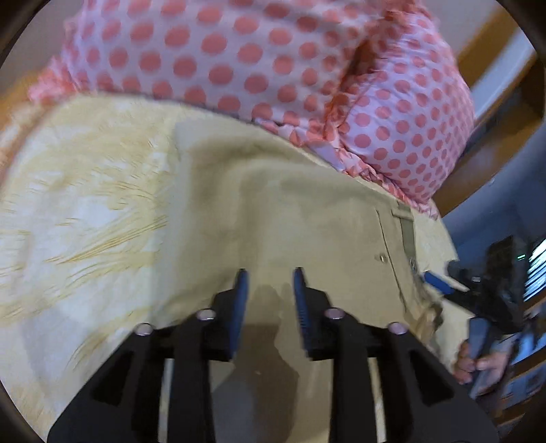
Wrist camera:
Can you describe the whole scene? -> A khaki garment is spread out on a pale yellow patterned bedspread. Pink polka-dot bedding lies behind it, and black gripper parts show at the bottom and right of the view.
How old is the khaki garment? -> Can't tell from the photo.
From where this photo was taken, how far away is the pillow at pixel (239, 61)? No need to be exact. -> 7 inches
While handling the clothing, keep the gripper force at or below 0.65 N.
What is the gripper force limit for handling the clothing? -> The gripper force limit is 0.65 N.
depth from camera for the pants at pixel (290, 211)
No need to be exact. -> 6 inches
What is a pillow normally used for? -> Resting your head on.
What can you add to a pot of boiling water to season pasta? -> Salt.
